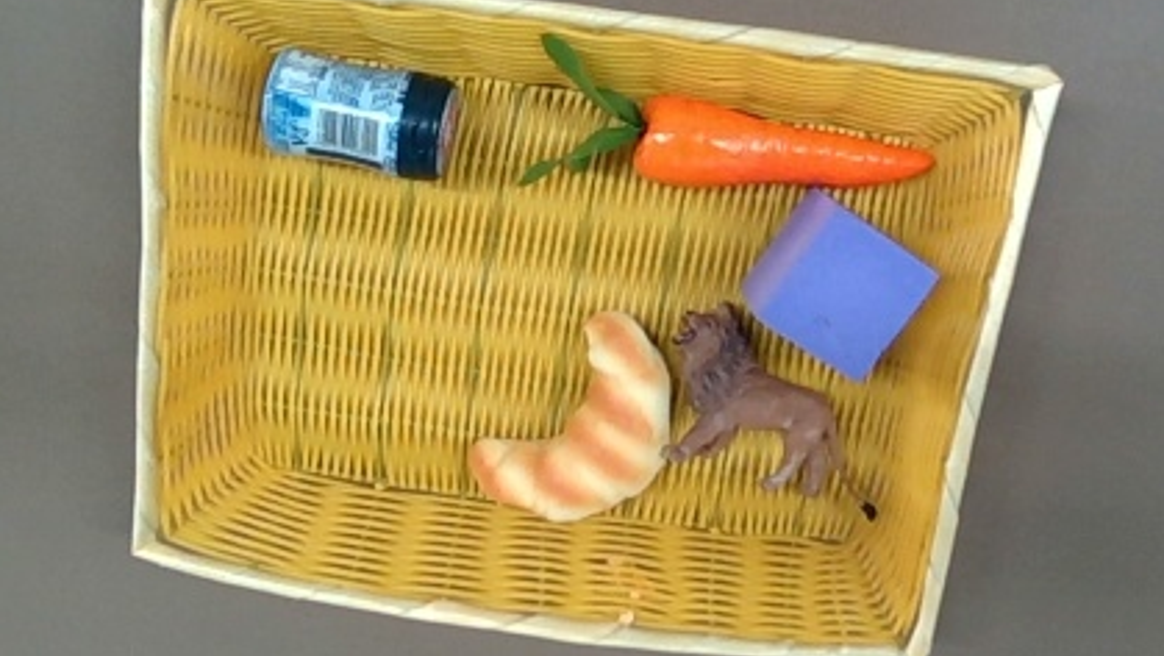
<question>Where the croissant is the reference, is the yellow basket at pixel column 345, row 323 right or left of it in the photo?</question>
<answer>Left.</answer>
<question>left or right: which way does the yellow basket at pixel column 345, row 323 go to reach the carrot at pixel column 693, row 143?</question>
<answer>Right.</answer>
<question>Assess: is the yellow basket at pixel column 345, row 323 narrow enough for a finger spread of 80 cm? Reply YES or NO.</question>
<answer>YES.</answer>
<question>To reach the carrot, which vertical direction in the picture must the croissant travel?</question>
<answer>Up.</answer>
